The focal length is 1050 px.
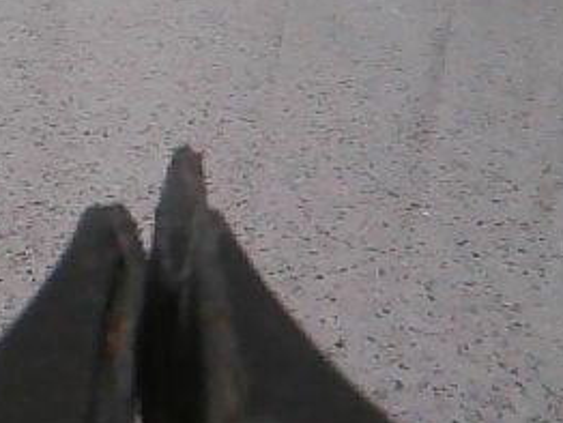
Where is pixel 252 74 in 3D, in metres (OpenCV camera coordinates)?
(-0.013, -0.062, 0.478)

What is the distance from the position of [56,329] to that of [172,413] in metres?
0.018

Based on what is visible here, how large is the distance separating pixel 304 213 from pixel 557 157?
128 mm

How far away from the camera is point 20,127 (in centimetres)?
39.4

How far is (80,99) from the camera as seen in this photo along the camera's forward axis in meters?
0.427

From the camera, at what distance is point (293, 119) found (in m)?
0.438

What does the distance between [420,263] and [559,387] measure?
0.062 meters

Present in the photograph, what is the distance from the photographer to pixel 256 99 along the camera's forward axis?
1.483 ft

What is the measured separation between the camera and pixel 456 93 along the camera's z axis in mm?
489

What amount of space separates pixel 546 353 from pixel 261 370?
0.780 feet

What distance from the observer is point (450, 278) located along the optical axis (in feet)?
1.118

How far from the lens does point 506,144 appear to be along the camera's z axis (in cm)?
44.3

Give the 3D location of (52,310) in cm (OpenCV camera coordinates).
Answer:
(-2.1, 0.9, 9.6)

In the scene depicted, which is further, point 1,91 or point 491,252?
point 1,91

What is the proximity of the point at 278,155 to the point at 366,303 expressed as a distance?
100 millimetres

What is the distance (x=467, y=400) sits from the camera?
28.8cm

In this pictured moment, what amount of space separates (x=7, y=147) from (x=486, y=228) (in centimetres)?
17.1

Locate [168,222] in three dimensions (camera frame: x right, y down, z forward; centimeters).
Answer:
(-1.3, 0.1, 12.4)

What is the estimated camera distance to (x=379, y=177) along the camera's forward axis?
0.399 m
